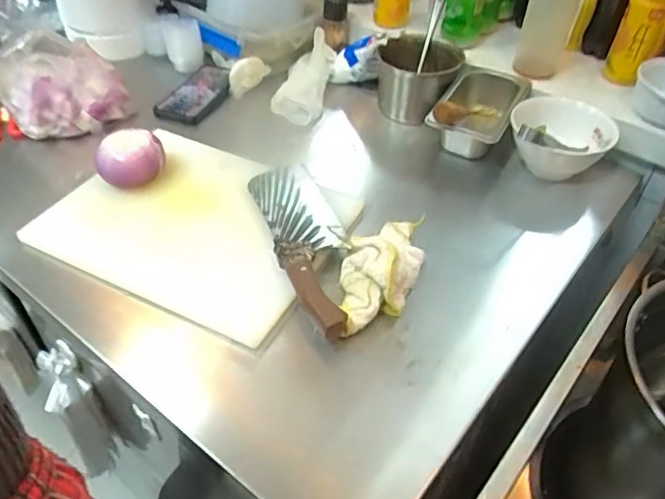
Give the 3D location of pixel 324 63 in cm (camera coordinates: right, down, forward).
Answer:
(-1.4, -32.6, 100.2)

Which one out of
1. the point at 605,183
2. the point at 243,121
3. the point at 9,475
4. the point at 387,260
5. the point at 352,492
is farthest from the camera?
the point at 243,121

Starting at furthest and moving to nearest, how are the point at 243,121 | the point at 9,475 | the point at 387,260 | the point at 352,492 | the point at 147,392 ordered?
the point at 243,121 > the point at 387,260 > the point at 147,392 > the point at 352,492 > the point at 9,475

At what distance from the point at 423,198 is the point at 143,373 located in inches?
18.22

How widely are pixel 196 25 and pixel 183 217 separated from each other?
0.452m

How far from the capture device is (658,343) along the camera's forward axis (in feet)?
2.605

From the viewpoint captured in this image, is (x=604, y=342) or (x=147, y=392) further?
(x=604, y=342)

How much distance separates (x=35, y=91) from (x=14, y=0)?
443 mm

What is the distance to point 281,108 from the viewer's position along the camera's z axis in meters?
0.956

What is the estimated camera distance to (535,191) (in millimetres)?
838

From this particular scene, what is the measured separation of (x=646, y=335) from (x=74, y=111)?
2.952 feet

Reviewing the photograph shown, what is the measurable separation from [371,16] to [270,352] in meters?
0.729

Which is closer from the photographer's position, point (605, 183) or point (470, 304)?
point (470, 304)

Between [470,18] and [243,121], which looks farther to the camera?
[243,121]

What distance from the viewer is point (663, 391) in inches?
32.12

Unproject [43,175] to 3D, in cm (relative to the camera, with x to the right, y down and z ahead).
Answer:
(-45.0, -11.4, 88.9)

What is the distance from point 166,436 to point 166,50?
2.249 feet

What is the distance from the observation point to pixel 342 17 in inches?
40.83

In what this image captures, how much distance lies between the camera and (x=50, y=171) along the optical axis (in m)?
0.886

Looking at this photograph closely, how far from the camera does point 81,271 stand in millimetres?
682

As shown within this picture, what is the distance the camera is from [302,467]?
0.515 meters

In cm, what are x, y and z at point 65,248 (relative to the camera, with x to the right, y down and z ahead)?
(-32.5, -0.1, 69.7)

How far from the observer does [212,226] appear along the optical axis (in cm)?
73.6
